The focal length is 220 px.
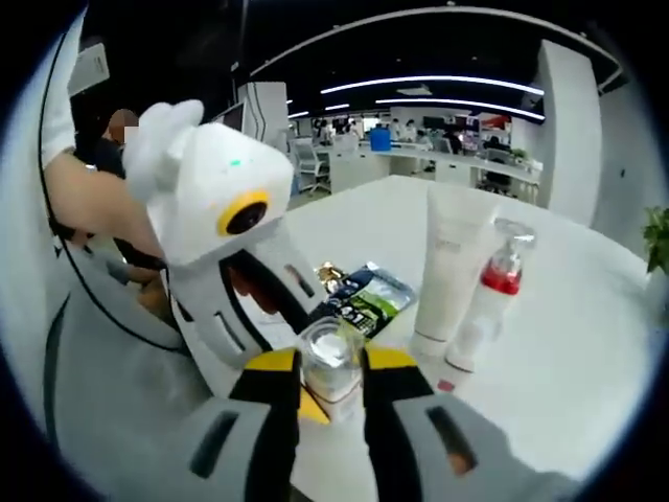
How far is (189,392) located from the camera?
0.177m

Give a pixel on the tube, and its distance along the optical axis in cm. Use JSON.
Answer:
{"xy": [448, 267], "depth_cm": 16.4}

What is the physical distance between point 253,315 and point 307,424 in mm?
183

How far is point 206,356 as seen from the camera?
0.230 meters

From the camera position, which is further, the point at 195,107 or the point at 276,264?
the point at 276,264

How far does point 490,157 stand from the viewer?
2653 mm

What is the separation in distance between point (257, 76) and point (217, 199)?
5.265m

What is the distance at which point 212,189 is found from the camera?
2.79 inches

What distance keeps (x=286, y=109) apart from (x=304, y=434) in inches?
212.81

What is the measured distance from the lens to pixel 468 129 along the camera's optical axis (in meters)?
3.547

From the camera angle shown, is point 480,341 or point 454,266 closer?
point 480,341

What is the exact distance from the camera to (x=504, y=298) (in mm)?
132

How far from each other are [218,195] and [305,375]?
0.100m

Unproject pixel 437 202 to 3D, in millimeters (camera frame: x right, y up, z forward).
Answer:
(82, 37, 154)

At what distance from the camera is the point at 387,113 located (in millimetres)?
4737

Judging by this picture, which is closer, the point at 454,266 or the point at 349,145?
the point at 454,266

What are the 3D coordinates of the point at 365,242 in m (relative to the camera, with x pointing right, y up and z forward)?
(0.071, 0.016, 0.477)

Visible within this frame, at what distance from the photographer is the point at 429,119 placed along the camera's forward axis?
4370mm
